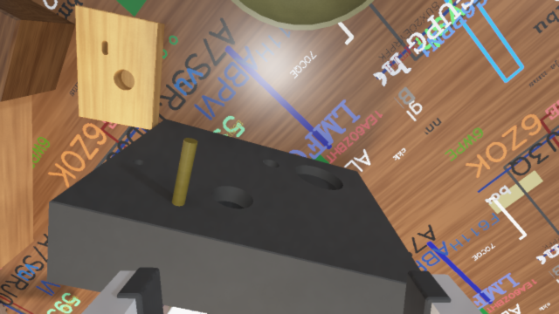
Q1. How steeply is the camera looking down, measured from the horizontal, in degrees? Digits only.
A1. 69

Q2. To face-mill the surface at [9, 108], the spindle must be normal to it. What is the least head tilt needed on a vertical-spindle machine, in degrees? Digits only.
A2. 90

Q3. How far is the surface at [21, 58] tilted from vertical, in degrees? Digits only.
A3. 0

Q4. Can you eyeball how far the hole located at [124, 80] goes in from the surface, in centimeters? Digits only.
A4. 1

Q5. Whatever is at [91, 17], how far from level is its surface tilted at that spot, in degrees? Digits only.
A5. 0

